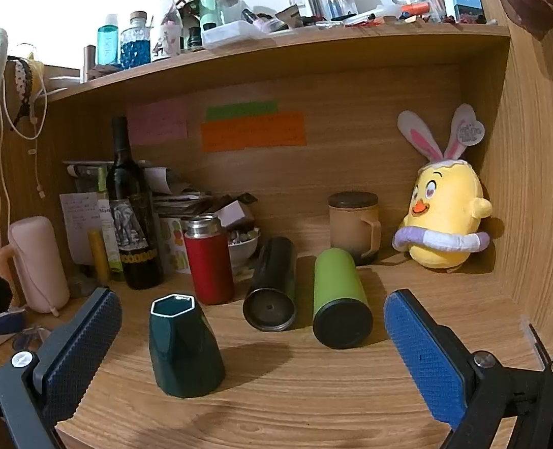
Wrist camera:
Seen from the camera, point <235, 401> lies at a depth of 0.26 m.
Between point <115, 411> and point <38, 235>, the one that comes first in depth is point <115, 411>.
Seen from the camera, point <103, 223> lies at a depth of 0.51 m.
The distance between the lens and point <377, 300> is 0.42 m.
